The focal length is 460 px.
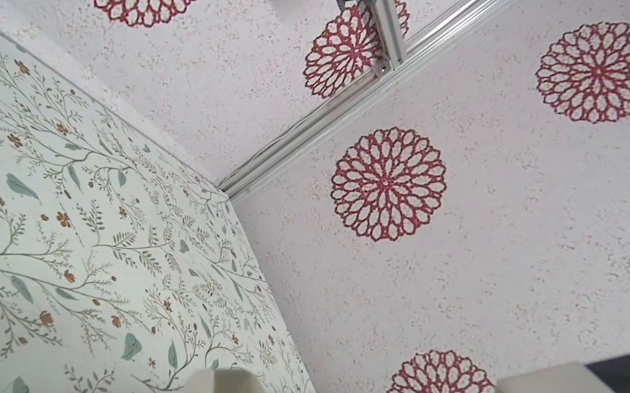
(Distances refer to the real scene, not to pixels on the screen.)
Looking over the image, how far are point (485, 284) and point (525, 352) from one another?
0.360 ft

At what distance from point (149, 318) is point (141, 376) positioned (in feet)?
0.226

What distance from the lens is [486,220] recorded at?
82.1 cm

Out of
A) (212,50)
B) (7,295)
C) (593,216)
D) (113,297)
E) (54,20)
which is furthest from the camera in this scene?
(593,216)

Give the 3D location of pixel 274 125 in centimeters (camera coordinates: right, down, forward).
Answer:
(-8.8, -13.0, 92.7)

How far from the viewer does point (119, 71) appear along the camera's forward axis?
2.141 feet

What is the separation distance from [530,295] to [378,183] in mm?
305

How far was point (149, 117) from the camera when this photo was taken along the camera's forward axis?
745 mm

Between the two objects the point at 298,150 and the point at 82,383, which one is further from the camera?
the point at 298,150

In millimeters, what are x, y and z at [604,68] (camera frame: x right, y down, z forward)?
(447, -185, 830)

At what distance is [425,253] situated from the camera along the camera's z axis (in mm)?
838

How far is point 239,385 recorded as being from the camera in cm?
8.8

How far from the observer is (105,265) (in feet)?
1.349

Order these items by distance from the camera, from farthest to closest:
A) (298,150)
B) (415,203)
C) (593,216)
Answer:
1. (298,150)
2. (415,203)
3. (593,216)

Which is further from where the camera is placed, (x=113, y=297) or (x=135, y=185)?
(x=135, y=185)

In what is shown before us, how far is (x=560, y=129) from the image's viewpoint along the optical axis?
825 mm

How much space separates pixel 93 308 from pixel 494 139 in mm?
713

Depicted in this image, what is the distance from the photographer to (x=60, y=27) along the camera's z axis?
1.841ft

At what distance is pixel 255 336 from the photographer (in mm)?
650

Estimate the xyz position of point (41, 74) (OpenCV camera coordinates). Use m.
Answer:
(-0.317, -0.132, 0.502)

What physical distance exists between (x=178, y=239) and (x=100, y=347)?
25.7cm

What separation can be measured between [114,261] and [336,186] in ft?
1.831

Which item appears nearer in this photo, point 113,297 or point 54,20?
point 113,297
